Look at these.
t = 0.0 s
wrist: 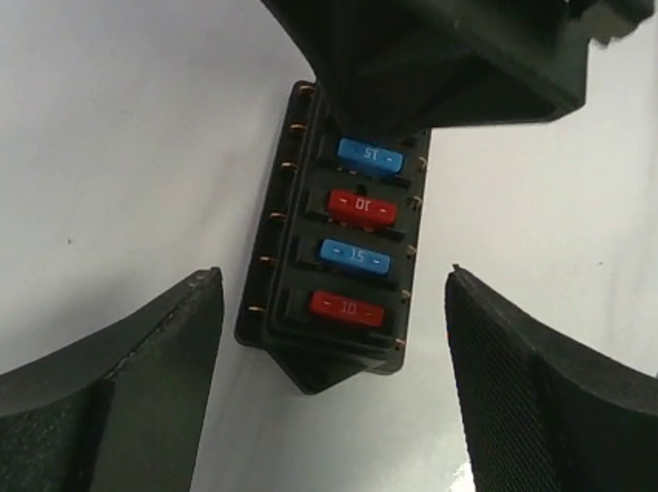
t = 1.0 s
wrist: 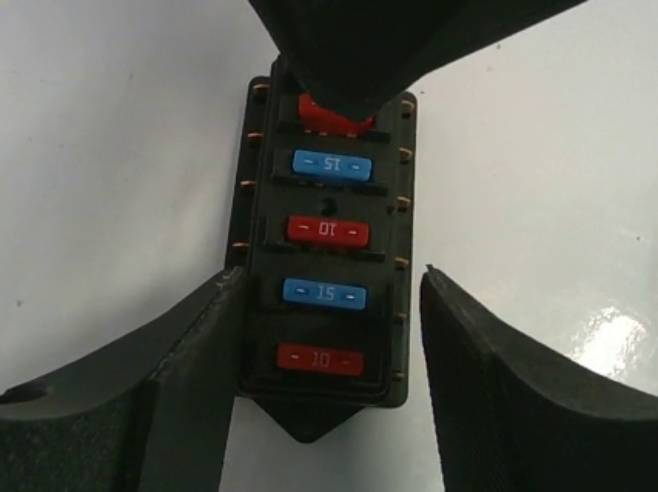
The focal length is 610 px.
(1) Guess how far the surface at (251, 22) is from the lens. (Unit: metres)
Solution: 0.194 meters
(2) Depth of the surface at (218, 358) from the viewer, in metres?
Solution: 0.121 meters
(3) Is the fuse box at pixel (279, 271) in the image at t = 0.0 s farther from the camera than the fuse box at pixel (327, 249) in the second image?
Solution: yes
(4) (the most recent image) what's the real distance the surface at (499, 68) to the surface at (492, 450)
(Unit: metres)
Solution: 0.148 meters
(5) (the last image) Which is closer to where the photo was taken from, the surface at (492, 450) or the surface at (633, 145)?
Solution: the surface at (492, 450)
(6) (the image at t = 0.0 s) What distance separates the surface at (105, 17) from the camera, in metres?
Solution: 0.211 meters
